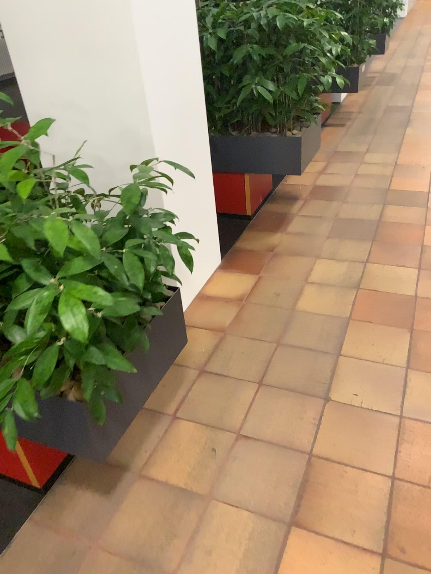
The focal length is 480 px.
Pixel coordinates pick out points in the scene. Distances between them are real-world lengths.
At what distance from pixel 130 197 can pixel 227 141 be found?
1876 millimetres

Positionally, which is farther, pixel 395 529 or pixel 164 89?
pixel 164 89

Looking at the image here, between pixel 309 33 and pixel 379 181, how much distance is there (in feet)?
4.34

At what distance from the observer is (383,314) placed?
83.5 inches

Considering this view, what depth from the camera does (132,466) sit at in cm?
157

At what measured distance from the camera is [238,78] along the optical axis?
2670 millimetres

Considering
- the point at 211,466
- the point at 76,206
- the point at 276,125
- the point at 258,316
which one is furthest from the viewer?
the point at 276,125

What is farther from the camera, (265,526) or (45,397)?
(265,526)

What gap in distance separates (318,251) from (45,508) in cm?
184

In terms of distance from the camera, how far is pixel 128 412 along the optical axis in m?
1.34

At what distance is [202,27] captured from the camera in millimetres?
2596

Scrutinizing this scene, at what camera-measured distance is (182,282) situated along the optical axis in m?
2.26

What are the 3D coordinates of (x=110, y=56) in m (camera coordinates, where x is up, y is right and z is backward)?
(0.80, -0.37, -1.70)

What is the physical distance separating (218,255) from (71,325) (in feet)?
5.95

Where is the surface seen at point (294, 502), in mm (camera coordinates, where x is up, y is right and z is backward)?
(-656, 235, -1407)

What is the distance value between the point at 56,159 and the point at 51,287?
3.35ft

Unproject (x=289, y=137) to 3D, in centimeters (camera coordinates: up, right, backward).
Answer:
(83, 43, -275)

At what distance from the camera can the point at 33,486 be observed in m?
1.51

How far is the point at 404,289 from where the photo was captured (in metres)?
2.26

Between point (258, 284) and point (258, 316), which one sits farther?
point (258, 284)

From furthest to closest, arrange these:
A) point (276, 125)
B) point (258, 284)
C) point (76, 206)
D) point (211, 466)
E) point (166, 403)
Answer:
point (276, 125)
point (258, 284)
point (166, 403)
point (211, 466)
point (76, 206)

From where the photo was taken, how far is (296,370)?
1.88 metres

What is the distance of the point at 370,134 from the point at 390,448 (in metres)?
3.55
